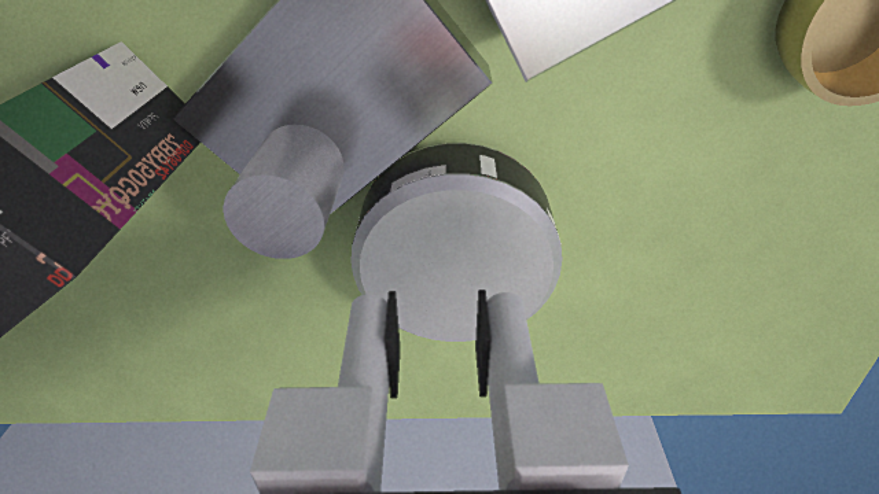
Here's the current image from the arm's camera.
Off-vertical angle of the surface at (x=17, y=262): 90°
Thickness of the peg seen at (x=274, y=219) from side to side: 3.1 cm
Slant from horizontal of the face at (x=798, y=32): 89°
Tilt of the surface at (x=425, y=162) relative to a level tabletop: 90°
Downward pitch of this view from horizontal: 54°
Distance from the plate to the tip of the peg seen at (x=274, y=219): 3.8 cm
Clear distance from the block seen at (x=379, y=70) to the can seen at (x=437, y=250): 0.4 cm
